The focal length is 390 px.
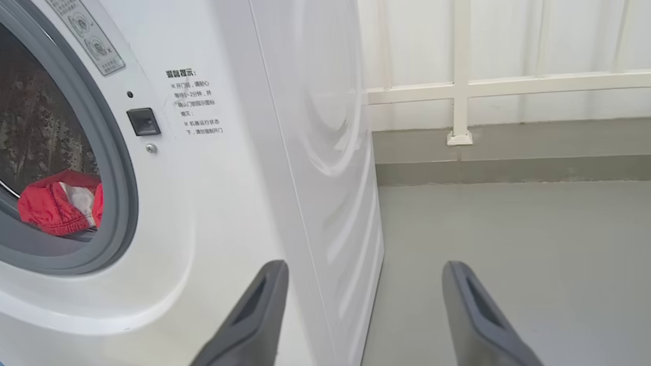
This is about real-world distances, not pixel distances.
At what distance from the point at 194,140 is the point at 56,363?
17.56 inches

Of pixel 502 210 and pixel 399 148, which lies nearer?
pixel 502 210

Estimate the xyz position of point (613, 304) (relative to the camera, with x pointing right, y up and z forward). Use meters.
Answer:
(0.487, -0.205, 0.604)

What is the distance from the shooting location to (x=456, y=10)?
0.880m

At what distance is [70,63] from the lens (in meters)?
0.303

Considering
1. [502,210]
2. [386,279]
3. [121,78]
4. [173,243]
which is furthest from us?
[502,210]

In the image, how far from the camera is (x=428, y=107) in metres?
1.077

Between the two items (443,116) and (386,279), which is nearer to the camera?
(386,279)

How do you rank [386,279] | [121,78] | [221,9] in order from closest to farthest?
1. [221,9]
2. [121,78]
3. [386,279]

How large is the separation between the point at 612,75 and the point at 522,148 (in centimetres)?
26.3

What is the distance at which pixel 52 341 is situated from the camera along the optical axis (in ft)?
1.609

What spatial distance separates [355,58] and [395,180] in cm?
55.0

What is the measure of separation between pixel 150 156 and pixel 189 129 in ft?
0.215

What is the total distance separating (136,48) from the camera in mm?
264

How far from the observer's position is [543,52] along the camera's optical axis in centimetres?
92.5

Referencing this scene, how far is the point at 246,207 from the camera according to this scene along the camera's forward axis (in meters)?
0.305

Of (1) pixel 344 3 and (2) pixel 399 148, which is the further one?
(2) pixel 399 148

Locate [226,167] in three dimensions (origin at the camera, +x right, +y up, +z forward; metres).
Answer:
(-0.072, 0.010, 0.292)

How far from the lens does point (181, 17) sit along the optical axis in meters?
0.247

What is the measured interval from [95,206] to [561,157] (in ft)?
3.174

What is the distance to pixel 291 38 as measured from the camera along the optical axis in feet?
1.121

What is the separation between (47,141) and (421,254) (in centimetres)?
68.0

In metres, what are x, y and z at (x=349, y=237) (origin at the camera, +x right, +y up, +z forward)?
(0.034, -0.077, 0.526)
